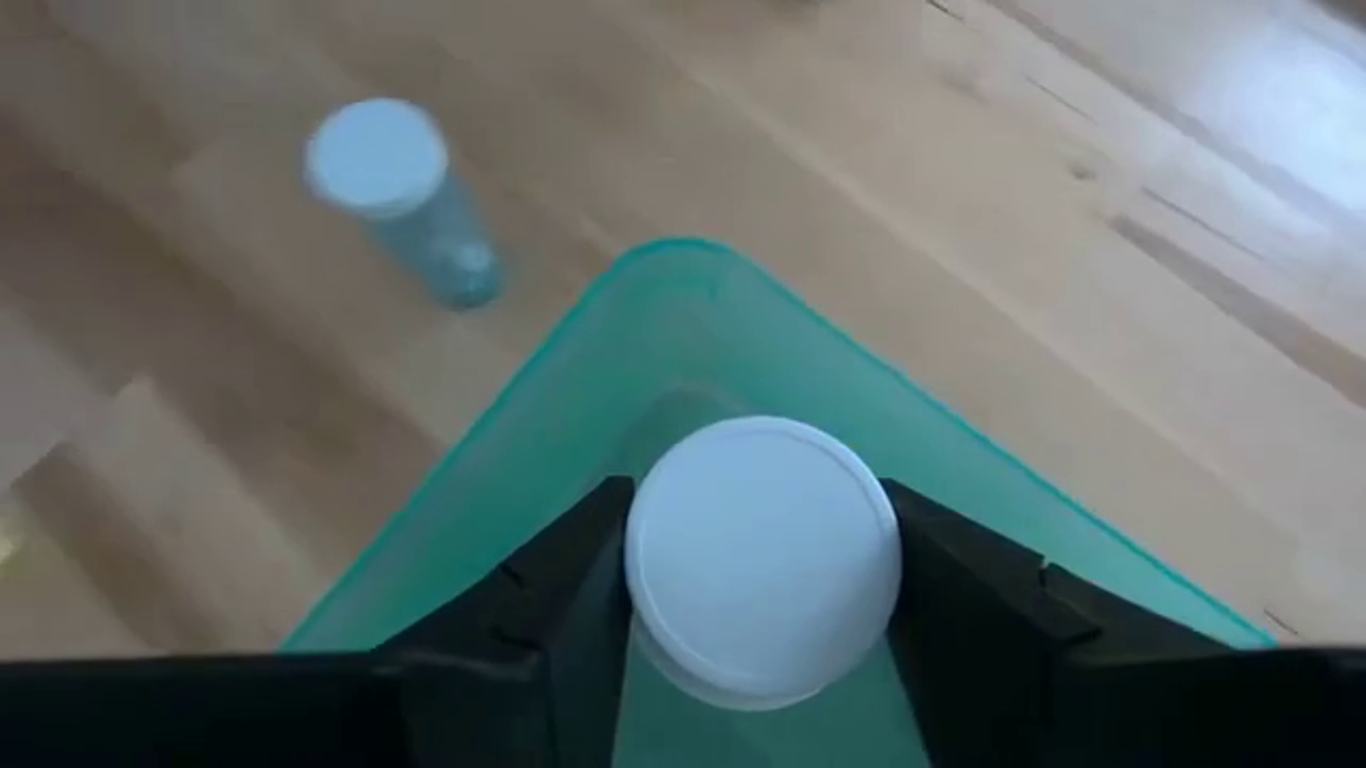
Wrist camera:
From the camera's view, the cap located at 760,523 is on which side of the small bottle located at 380,178: left or right?
(A) right
(B) left
Answer: (A)
Which direction, right or left, must x grow across the image so that the cap located at 760,523 gets a larger x than the small bottle located at 380,178?
(A) left
(B) right
Answer: (B)
Suppose scene points in front of the lens get negative z values. Which object's z is the maximum of the two, the small bottle located at 380,178 or the cap located at 760,523?
(A) the cap
(B) the small bottle
Answer: (A)
